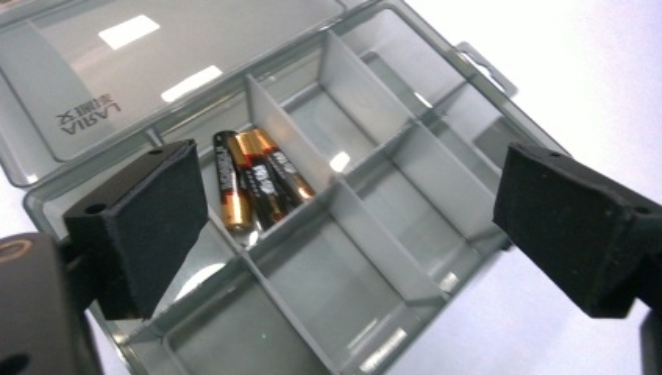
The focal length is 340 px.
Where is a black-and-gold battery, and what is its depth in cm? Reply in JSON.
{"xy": [234, 207], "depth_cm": 15.5}
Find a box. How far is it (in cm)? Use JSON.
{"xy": [306, 297], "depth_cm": 15.9}
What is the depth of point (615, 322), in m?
0.176
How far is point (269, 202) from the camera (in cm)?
15.4
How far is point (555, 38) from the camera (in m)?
0.248
